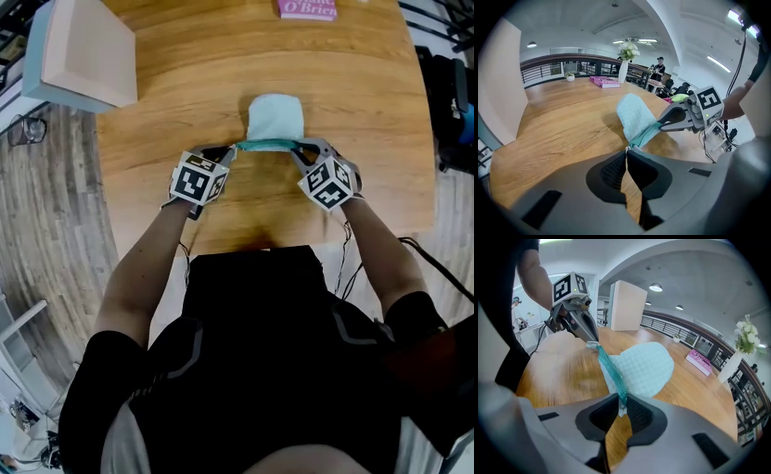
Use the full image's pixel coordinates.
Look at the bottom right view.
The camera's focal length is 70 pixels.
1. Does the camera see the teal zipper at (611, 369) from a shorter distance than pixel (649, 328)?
Yes
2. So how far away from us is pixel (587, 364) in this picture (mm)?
Approx. 174 millimeters
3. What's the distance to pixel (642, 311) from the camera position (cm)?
Approx. 46.7 centimeters
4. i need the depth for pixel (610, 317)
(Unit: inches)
Approx. 17.4 inches
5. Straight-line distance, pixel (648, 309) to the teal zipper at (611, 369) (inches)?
Approx. 297.4 inches
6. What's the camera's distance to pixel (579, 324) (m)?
Approx. 0.136 meters
